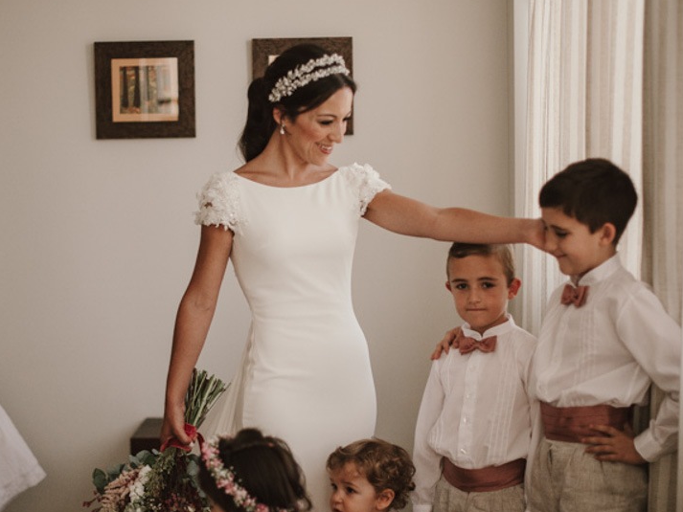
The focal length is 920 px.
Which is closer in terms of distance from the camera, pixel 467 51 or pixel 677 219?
pixel 677 219

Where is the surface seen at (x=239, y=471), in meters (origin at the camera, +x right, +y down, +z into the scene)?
(-0.22, 0.47, 2.00)

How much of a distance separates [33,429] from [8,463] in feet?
1.02

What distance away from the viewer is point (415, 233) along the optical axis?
2453mm

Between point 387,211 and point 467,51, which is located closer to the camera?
point 387,211

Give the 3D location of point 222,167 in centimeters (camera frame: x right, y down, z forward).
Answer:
(-51, -38, 396)

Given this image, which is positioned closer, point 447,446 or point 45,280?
point 447,446

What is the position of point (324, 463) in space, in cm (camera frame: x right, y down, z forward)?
(-5, 55, 241)

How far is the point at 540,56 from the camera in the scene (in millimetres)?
3143

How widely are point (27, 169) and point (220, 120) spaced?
88 cm

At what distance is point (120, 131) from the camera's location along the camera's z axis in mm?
3926

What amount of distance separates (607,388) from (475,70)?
6.96 feet

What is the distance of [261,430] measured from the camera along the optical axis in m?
2.37

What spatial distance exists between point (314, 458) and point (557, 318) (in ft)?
2.37

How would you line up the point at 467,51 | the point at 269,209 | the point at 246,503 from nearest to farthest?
1. the point at 246,503
2. the point at 269,209
3. the point at 467,51

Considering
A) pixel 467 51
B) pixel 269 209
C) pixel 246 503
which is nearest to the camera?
pixel 246 503

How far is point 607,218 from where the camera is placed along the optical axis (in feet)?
6.86

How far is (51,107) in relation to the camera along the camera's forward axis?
13.0ft

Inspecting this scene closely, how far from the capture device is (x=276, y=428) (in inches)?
94.0

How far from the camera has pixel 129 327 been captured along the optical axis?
402cm

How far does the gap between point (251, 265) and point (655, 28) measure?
1.13 m

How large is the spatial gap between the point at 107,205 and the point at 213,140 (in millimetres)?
542

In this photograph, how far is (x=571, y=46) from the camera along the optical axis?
2.67 meters
